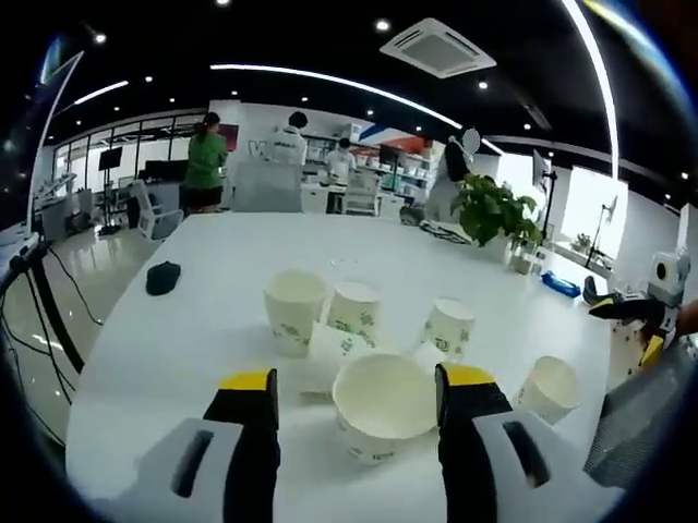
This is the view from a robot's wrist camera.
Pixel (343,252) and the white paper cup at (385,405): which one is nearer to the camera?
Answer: The white paper cup at (385,405) is closest.
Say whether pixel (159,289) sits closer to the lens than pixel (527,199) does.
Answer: Yes
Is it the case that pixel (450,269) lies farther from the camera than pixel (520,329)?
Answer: Yes
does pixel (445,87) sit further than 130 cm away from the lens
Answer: Yes
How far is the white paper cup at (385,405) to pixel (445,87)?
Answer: roughly 439.7 cm
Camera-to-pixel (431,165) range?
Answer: I'd estimate 579.9 cm.
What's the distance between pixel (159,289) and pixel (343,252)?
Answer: I get 46.4 cm.
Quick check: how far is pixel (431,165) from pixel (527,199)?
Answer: That's roughly 587.9 cm.
